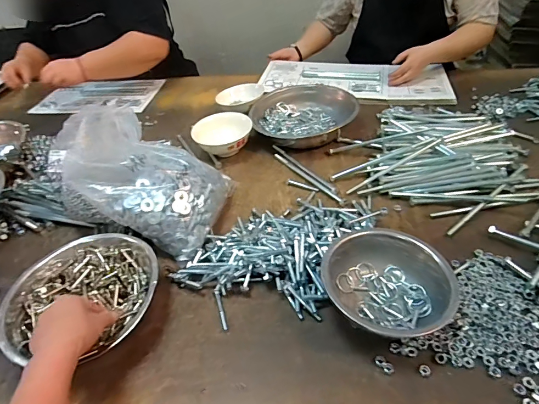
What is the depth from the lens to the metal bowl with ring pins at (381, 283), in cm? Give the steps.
Edge pixels: (322, 283), (458, 283)
True span parallel to the image plane ≈ 19.3 cm
Apparent span = 458 - 322 = 136 px
Focal length ≈ 370 px
Distance = focal length × true span / apparent span = 370 × 19.3 / 136 = 52.5 cm
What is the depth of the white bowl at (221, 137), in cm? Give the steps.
Edge pixels: (190, 130), (252, 130)
True span parallel to the image plane ≈ 14.5 cm
Apparent span = 252 - 190 = 62 px
Distance = focal length × true span / apparent span = 370 × 14.5 / 62 = 86.5 cm
